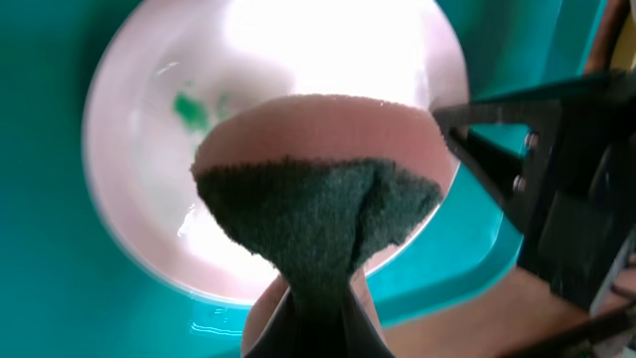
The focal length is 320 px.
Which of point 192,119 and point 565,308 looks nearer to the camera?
point 192,119

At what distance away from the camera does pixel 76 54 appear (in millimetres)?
127

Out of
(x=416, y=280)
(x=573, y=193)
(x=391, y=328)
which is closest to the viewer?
(x=573, y=193)

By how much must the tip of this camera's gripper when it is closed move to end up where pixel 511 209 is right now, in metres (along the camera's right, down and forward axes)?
(0.087, -0.021, 0.049)

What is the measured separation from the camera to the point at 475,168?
166 mm

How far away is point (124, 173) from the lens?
154mm

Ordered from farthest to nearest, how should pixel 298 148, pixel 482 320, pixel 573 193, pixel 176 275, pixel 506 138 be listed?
pixel 482 320, pixel 506 138, pixel 176 275, pixel 573 193, pixel 298 148

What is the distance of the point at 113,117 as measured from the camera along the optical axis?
140 mm

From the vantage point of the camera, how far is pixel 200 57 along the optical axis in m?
0.14

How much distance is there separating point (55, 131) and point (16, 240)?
6.2 centimetres

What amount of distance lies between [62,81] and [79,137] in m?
0.03

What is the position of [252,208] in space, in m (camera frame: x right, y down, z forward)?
(-0.013, 0.006, 0.063)

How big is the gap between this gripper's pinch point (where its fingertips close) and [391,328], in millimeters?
237

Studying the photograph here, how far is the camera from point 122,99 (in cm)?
13.8

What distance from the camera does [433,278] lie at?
277 millimetres

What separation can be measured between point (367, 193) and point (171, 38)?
0.12 metres

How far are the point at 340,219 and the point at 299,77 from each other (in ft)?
0.36

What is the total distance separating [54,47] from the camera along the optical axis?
12.4 centimetres

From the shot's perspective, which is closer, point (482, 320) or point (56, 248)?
point (56, 248)

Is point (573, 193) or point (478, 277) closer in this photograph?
point (573, 193)

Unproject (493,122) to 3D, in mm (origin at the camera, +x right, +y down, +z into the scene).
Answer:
(81, -27, 149)

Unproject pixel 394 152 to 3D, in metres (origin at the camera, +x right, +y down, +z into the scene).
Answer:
(0.015, -0.005, 0.064)

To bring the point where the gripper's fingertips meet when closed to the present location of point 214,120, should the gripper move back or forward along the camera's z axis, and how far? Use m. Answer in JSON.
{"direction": "forward", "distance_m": 0.059}

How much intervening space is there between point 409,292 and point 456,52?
0.631 feet

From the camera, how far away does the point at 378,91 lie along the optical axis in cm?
17.3

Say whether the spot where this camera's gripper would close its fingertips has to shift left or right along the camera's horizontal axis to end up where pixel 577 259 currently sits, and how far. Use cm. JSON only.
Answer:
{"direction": "right", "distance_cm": 9.0}

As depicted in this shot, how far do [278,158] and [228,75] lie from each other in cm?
10.2
